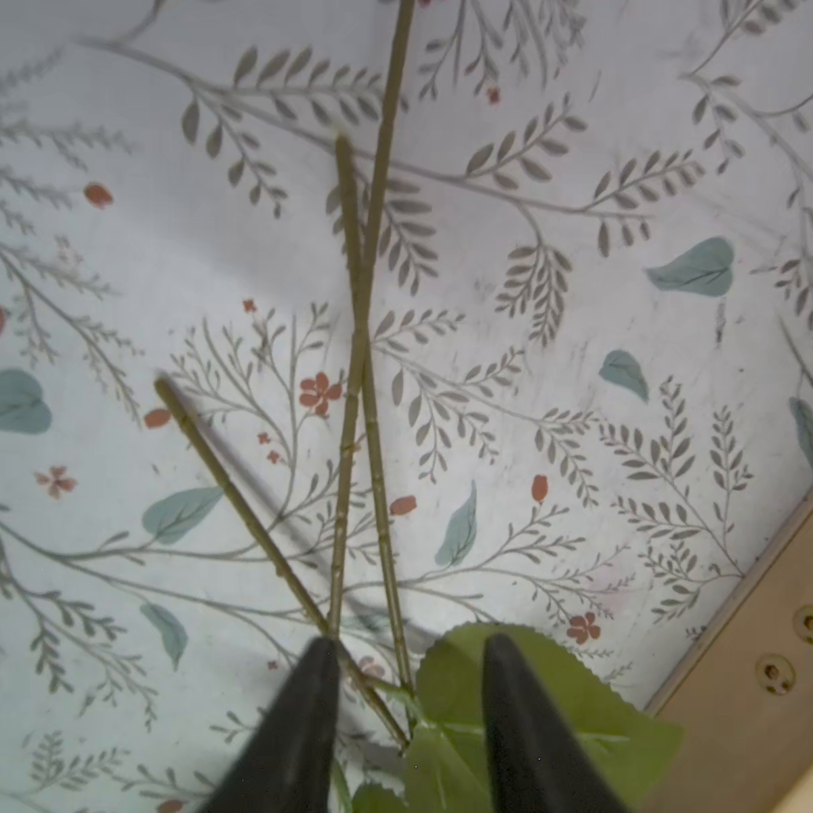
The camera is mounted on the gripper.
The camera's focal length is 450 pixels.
L/R of the red bloom near column 320, row 391 w.r.t. gripper - Left.
gripper advance to level with the red bloom near column 320, row 391 - 69 millimeters.
